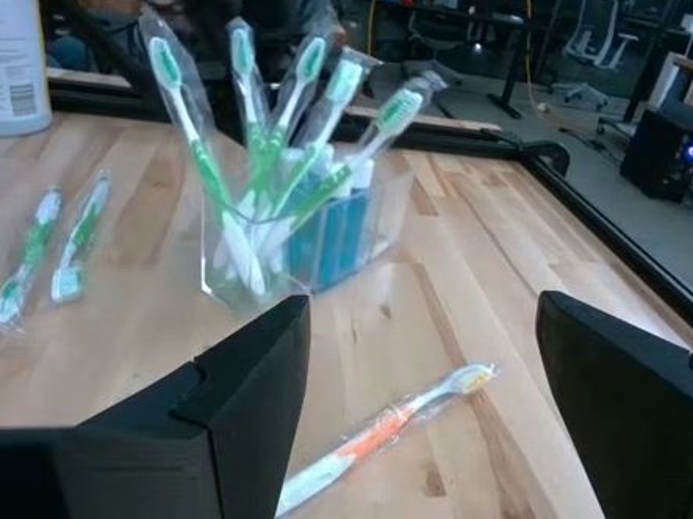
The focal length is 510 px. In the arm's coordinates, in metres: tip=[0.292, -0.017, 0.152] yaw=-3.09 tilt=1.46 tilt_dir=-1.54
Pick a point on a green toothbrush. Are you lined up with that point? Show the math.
Green toothbrush: at (10, 300)
Where the gripper would land if lowered straight down: below the picture
Offset right in the picture ≈ -0.221 m
Offset up in the picture ≈ 0.171 m
Picture right, in the arm's axes = (cos(yaw), sin(yaw)) = (cos(-3.09), sin(-3.09)) = (-0.999, -0.052)
Picture up, in the arm's axes = (-sin(yaw), cos(yaw)) = (0.052, -0.999)
Move = offset right × picture right + offset up × picture up = -0.221 × (-0.999, -0.052) + 0.171 × (0.052, -0.999) = (0.230, -0.159) m
Target = tip + move = (0.292, -0.017) + (0.230, -0.159) = (0.522, -0.176) m
Distance to move = √(0.230² + (-0.159)²) = 0.280 m
Lined up (within 0.02 m)? 0.280 ≥ 0.02, so no
